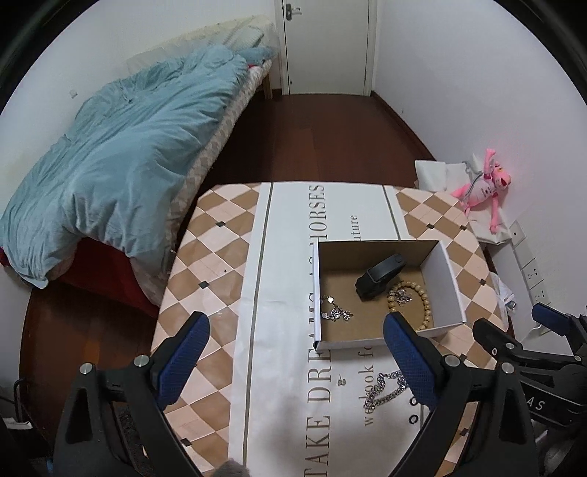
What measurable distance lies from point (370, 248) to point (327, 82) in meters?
2.293

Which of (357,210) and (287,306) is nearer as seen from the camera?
(287,306)

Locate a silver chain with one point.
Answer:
[385, 389]

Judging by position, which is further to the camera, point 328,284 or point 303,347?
point 328,284

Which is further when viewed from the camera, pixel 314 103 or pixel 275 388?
pixel 314 103

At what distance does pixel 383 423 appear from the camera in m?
0.201

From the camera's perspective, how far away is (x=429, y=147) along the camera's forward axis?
1.140 m

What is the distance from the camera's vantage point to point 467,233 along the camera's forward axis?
349 millimetres

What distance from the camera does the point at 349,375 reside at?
0.242 meters

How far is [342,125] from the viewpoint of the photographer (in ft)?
4.815

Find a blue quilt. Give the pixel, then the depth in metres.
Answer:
(121,154), 0.307 metres

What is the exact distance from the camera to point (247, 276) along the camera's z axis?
325 mm

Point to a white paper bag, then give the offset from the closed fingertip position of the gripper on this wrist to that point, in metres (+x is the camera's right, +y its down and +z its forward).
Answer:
[286,257], offset (-0.013, -0.023, 0.211)

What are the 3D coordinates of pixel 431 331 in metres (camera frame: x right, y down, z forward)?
(0.153, 0.091, 0.206)

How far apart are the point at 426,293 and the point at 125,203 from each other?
502mm

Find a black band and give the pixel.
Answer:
(382, 275)

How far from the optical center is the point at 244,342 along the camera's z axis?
0.890ft

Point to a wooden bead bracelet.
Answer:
(422, 301)

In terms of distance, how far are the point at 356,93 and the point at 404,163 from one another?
1.308 metres

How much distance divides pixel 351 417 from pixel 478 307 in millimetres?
264

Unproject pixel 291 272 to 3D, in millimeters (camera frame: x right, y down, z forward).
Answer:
(-5, 34, 327)

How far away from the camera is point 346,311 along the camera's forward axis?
288 millimetres

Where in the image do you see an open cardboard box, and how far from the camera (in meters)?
[446, 273], 0.245 meters
